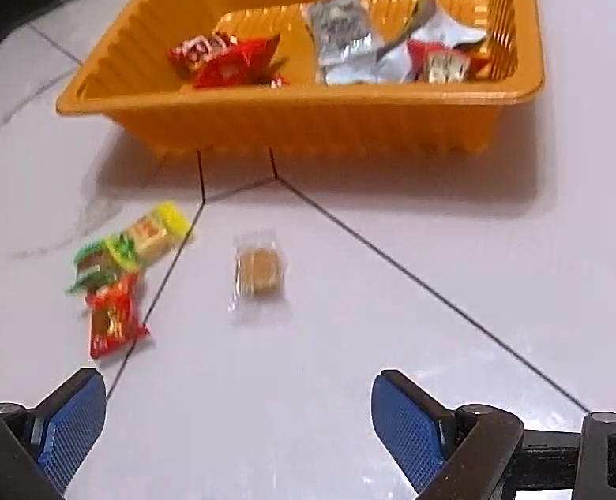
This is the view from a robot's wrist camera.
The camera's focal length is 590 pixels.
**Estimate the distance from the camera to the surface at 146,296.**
317 mm

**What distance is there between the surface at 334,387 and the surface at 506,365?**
77 mm

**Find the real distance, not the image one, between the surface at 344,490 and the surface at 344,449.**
18 mm

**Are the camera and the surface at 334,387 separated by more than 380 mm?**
no

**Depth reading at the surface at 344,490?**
231 mm

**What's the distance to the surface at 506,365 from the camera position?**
244 mm

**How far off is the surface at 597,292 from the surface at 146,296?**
233 mm

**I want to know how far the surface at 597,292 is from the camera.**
250 mm

